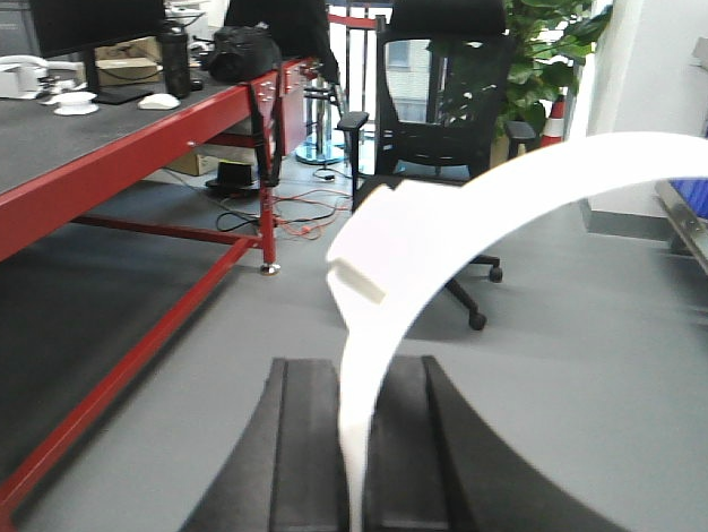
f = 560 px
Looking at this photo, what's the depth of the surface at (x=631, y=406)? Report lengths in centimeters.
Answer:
around 158.7 centimeters
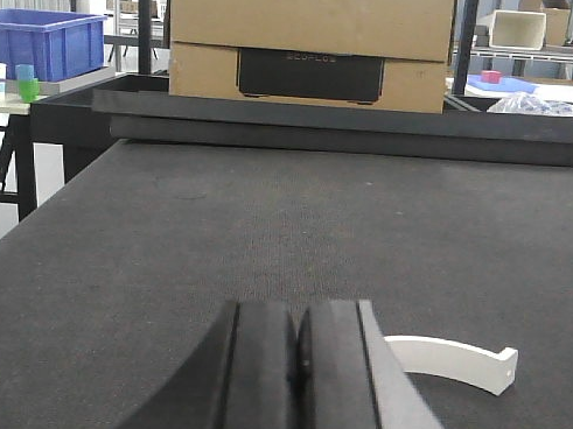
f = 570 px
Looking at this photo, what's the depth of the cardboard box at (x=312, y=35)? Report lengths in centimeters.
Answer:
around 90.6 centimeters
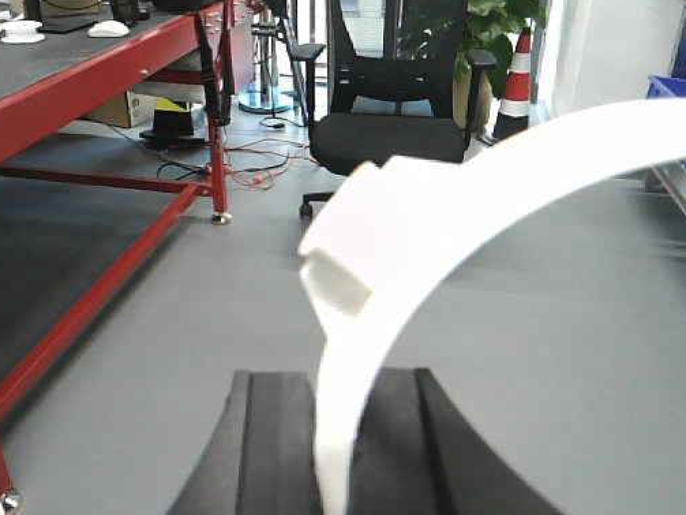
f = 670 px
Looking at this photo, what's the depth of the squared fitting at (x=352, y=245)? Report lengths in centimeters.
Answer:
around 9.3 centimeters
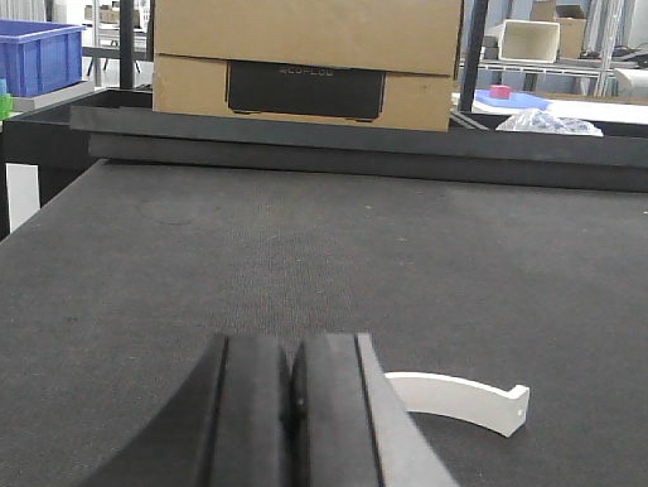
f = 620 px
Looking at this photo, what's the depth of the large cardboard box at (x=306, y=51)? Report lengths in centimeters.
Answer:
around 90.6 centimeters
